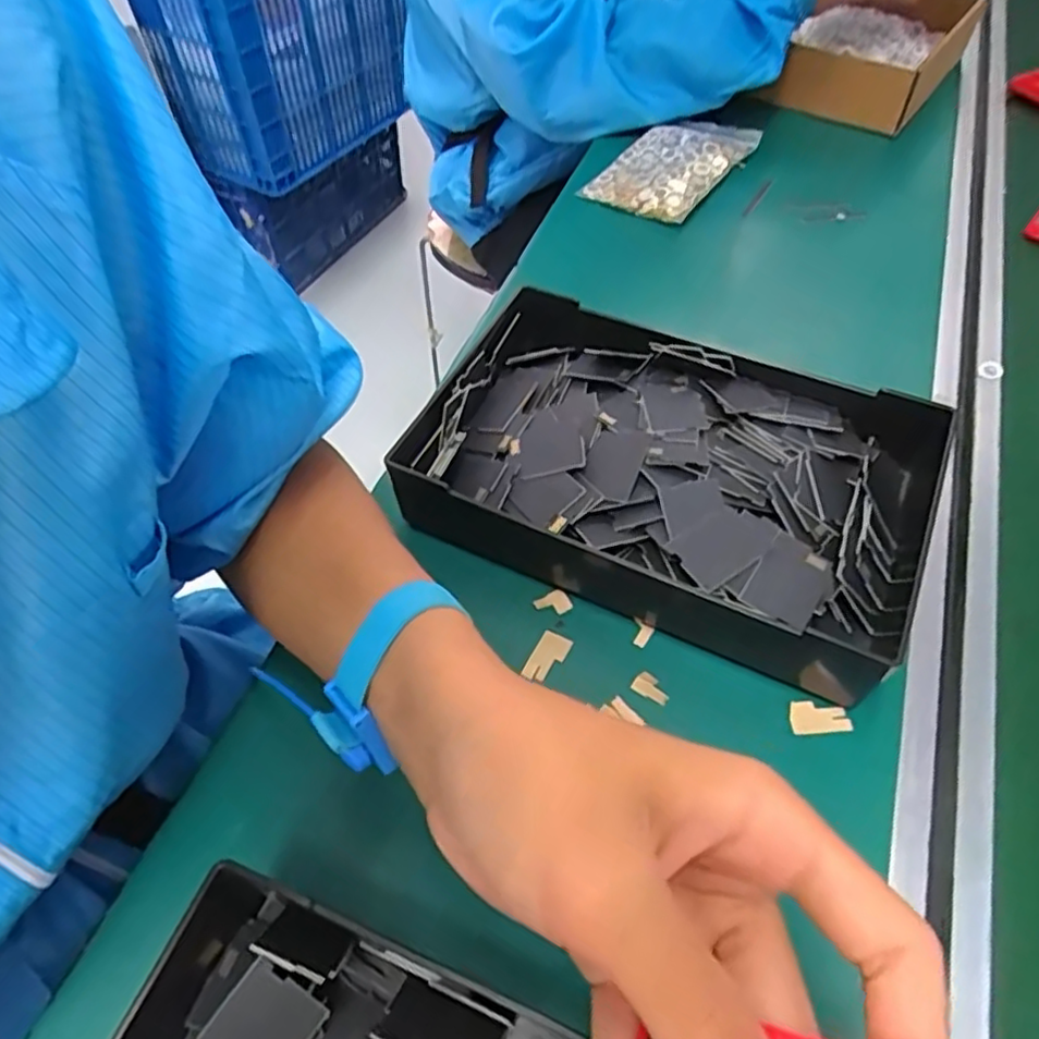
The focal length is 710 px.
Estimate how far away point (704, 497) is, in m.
0.359
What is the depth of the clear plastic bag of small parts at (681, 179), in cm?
59.6
